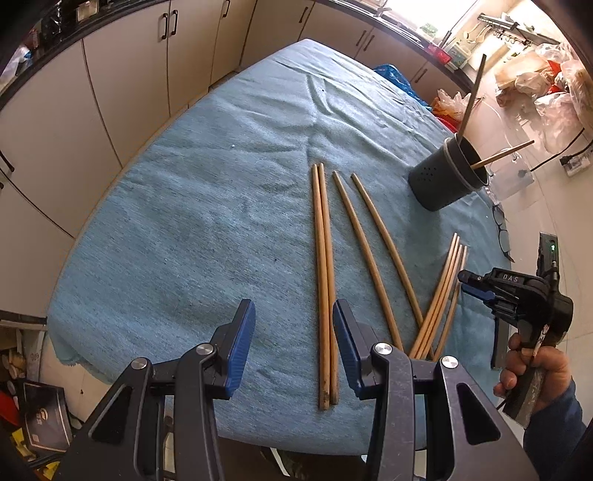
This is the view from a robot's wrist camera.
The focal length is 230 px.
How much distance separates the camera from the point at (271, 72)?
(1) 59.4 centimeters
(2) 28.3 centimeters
2
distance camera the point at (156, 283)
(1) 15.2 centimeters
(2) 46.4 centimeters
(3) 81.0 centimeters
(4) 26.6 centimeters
1
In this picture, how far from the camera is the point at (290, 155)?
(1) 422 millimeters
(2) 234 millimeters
2
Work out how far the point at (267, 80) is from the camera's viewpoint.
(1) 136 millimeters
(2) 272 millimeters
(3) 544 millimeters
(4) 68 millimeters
2
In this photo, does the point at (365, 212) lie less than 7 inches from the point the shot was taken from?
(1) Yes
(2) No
2
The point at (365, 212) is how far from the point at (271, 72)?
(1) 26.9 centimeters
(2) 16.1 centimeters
1
